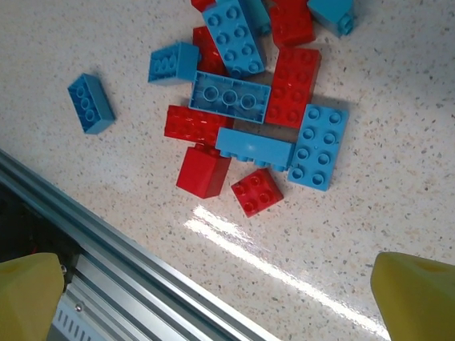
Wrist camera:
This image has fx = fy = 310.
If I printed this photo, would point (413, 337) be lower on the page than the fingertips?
Yes.
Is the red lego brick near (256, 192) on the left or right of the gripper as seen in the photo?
From the hand's current position, the red lego brick near (256, 192) is to the right.
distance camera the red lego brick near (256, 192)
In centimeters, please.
The distance from the camera to the red lego brick near (256, 192) is 26.5 cm.
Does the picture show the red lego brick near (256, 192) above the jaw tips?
Yes.
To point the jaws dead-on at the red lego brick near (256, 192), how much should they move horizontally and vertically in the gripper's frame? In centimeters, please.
To center the red lego brick near (256, 192) on the tool axis, the gripper moves 3.6 cm to the right and 7.6 cm down.
